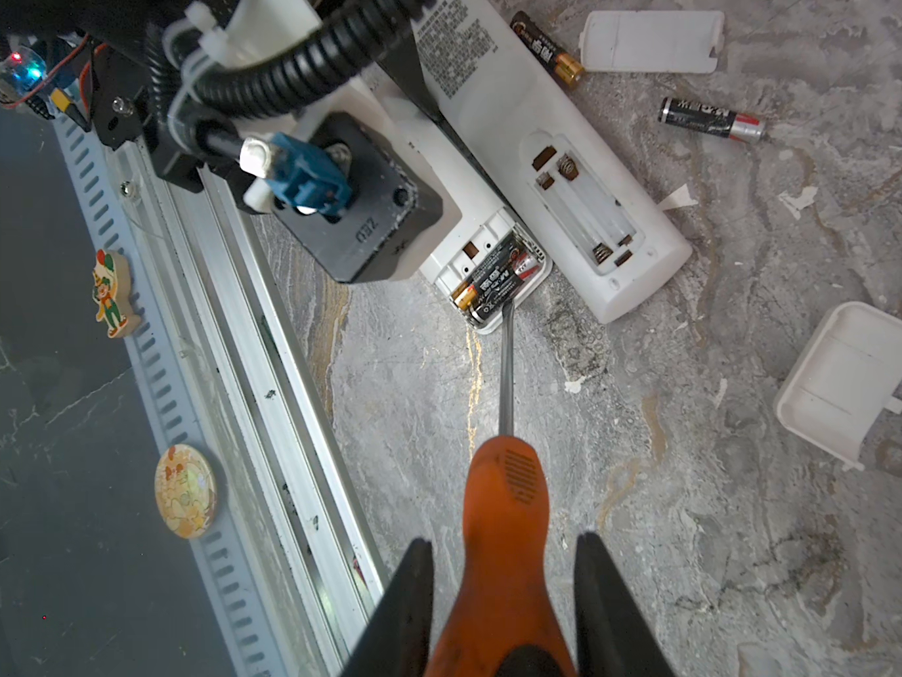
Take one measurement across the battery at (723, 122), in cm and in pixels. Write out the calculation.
Physical span ≈ 4.3 cm
Edges: (662, 108), (765, 132)
Apparent span = sqrt((765 - 662)^2 + (132 - 108)^2) = 106 px
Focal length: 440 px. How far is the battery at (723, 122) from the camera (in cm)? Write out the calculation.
Distance from the camera = focal length * physical span / apparent span = 440 * 4.3 / 106 = 17.8 cm
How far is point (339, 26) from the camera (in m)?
0.083
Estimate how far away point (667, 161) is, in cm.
20.2
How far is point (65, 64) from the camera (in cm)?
30.0
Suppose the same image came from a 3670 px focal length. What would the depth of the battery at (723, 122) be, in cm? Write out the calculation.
Distance from the camera = focal length * physical span / apparent span = 3670 * 4.3 / 106 = 148.9 cm
